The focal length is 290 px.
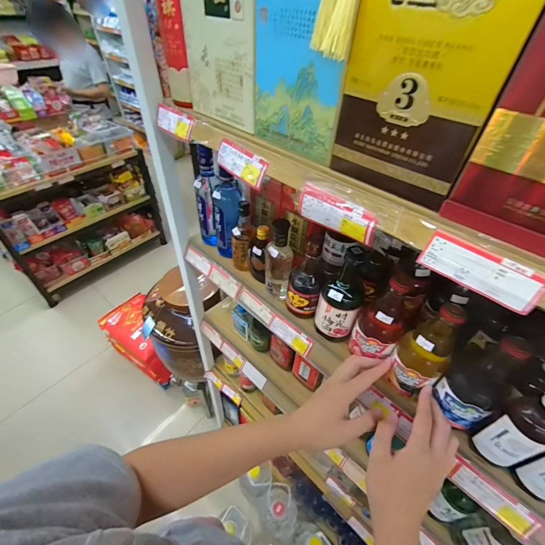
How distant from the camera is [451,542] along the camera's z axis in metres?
0.562

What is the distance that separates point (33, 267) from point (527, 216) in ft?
8.012

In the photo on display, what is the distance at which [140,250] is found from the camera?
94.60 inches

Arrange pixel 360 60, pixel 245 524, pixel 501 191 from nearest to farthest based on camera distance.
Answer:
1. pixel 501 191
2. pixel 360 60
3. pixel 245 524

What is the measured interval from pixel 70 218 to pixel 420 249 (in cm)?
230.6

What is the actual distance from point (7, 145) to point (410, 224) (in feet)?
8.940

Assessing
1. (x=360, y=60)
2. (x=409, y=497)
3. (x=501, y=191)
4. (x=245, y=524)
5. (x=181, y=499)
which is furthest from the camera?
(x=245, y=524)

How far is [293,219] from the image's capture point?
1.838 ft

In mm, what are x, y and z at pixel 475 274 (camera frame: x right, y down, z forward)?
(176, 2, 252)

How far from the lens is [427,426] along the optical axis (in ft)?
1.240

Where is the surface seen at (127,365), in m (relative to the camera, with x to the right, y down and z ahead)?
(-0.923, 0.592, 1.850)

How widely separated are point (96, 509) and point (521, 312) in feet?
1.326

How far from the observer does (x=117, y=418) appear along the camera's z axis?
1742 millimetres

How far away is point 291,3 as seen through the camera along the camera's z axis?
0.281 meters

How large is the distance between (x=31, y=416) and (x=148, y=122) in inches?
77.17

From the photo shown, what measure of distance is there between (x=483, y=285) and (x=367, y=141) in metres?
0.170

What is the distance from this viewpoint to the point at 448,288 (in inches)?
18.45

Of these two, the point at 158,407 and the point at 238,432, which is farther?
the point at 158,407

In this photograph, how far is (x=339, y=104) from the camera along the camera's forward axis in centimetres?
29.1

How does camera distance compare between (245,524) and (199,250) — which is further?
(245,524)

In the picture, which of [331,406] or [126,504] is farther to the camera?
[331,406]

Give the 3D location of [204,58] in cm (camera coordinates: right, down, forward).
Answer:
(-9.4, -29.2, 39.6)

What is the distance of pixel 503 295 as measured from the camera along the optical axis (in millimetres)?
243
